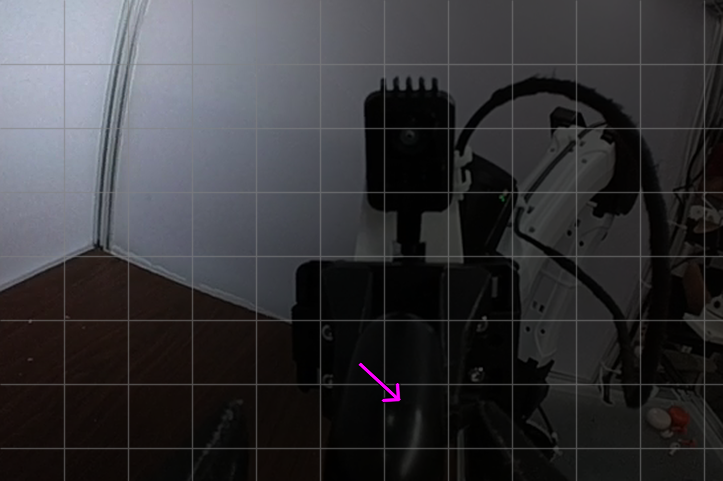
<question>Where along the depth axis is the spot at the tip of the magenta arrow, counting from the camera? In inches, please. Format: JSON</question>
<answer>{"value_in": 3.2}</answer>
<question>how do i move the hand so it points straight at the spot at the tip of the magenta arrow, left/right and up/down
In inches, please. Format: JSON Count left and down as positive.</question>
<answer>{"left_in": -0.3, "down_in": -0.6}</answer>
